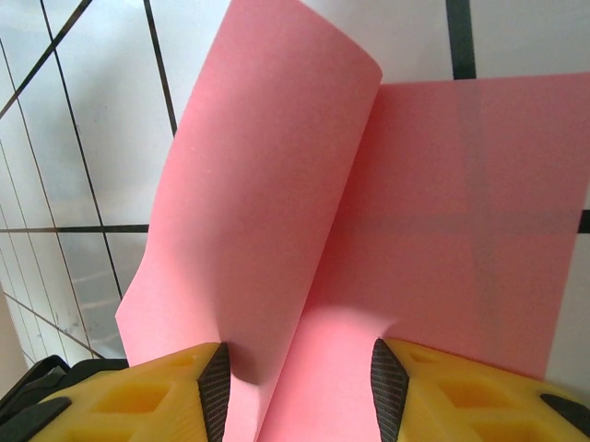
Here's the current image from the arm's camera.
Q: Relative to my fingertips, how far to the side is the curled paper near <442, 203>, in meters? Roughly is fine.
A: 0.03 m to the right.
